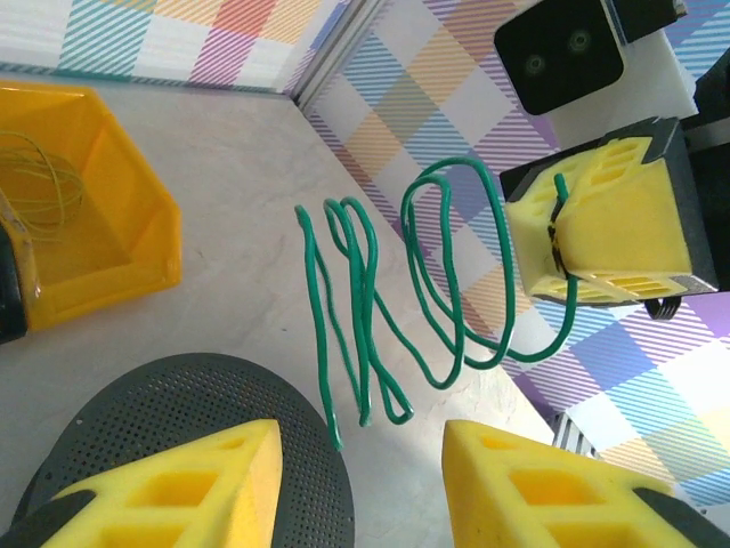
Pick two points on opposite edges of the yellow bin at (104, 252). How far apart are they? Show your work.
Real span ≈ 18.5 cm
Opposite edges: (54, 85), (113, 304)
Span in the image = √((113 - 54)² + (304 - 85)²) = 227 px
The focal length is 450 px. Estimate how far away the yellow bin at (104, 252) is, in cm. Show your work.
Depth = focal length × real span / span in the image = 450 × 18.5 / 227 = 36.7 cm
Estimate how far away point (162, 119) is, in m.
0.542
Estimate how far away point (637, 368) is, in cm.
68.5
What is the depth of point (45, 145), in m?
0.382
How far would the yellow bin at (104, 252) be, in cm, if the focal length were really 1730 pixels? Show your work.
Depth = focal length × real span / span in the image = 1730 × 18.5 / 227 = 141.0 cm
